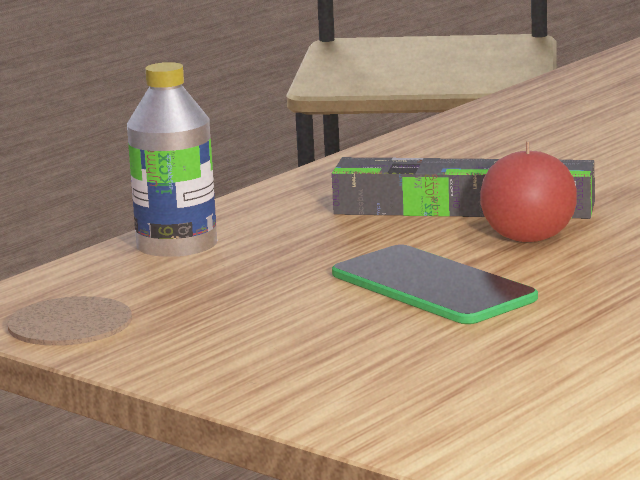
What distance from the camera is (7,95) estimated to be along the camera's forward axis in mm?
5341

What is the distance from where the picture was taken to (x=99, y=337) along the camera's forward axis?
4.954ft

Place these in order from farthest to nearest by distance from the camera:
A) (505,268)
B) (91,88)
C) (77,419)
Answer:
(91,88), (77,419), (505,268)

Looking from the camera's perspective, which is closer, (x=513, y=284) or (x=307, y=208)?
(x=513, y=284)

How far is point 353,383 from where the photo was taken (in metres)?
1.411

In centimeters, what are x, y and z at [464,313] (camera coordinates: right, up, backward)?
(10.4, -5.3, -150.4)

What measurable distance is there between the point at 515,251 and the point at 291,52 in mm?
4028

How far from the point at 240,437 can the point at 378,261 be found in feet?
1.001

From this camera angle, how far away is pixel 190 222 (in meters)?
1.673

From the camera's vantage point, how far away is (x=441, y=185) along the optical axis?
173.5 cm

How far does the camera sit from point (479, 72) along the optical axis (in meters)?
3.479

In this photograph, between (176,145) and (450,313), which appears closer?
(450,313)

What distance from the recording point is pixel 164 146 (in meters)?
1.649

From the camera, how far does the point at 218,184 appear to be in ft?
14.821

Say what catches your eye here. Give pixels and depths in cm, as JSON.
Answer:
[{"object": "bottle", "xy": [171, 168], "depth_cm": 165.5}, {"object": "coaster", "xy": [69, 320], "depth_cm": 154.0}]

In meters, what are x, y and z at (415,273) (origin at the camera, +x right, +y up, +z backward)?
(0.073, -0.026, -1.589)

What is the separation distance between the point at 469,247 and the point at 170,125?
0.257 m

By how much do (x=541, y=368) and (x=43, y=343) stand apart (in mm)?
361
